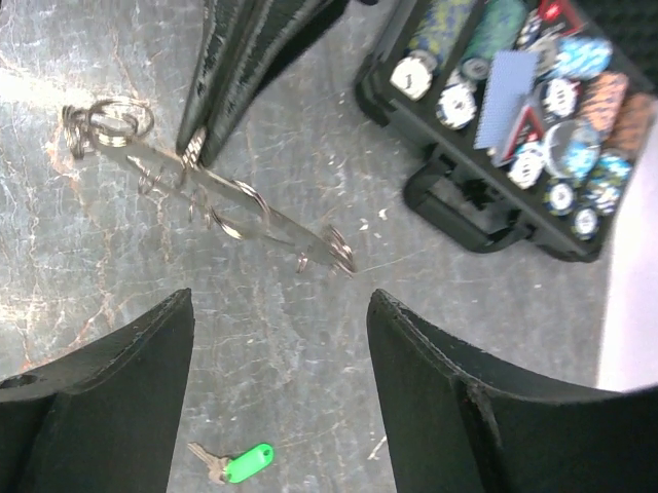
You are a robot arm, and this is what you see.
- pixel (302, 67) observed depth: 0.41 meters
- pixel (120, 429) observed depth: 0.08 meters
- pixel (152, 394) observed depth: 0.10 meters
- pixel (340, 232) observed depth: 0.44 meters
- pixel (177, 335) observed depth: 0.12 meters
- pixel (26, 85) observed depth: 0.32 meters
